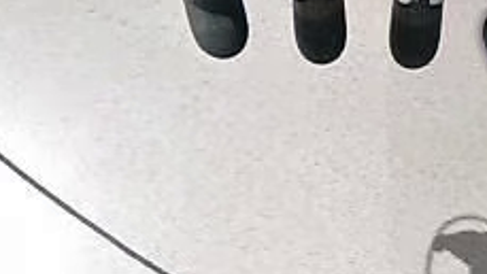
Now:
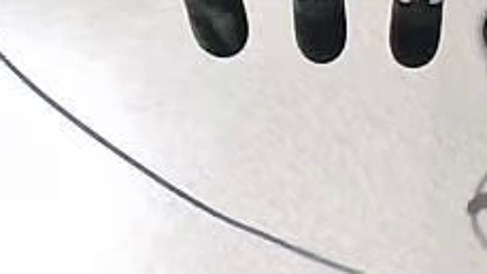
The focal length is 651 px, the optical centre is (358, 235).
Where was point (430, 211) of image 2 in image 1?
[394, 246]
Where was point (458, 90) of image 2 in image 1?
[414, 137]
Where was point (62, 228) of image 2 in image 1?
out of view
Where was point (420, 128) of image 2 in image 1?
[377, 172]
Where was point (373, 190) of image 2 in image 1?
[338, 231]
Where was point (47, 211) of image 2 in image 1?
[28, 272]
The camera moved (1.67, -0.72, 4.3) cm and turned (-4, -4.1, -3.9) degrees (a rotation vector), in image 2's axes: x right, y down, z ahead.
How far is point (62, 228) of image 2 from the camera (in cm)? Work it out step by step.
Match in image 1: out of view, so can't triangulate
Depth ≈ 60.0 cm
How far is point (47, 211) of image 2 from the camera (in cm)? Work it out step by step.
Match in image 1: (28, 272)
Lens distortion: small
With the camera's turn undone = (28, 272) rotated by (4, 4.1, 3.9) degrees = (85, 206)
Shift in x = 85 − 47 = 38 px
Pixels from centre = 85 − 358 = -273 px
Depth = (focal length × move right − pixels from centre × move ahead) ÷ shift = (651 × 1.67 − (-273) × 4.3) ÷ 38 = (1087.17 − (-1173.9)) ÷ 38 = 2261.07 ÷ 38 = 59.5 cm
